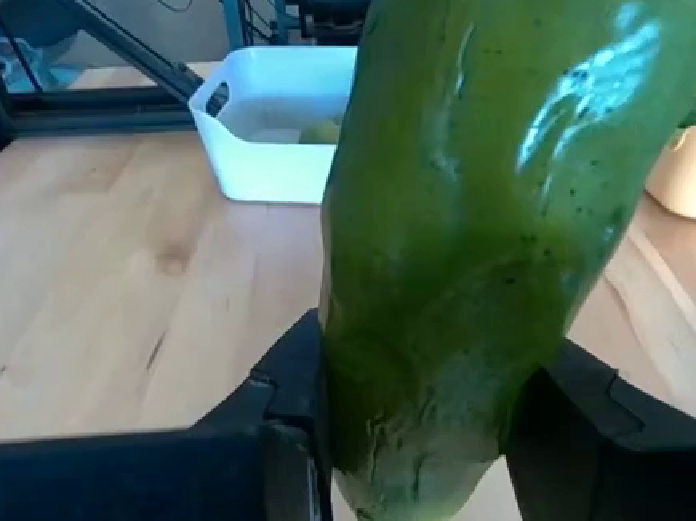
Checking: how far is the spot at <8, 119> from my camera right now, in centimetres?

52.2

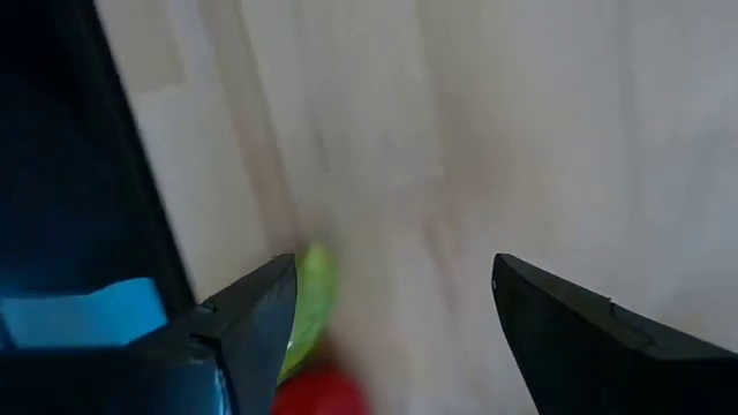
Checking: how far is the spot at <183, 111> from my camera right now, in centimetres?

23.5

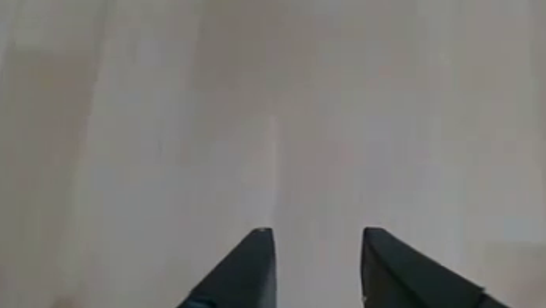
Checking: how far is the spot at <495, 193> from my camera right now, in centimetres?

25.5

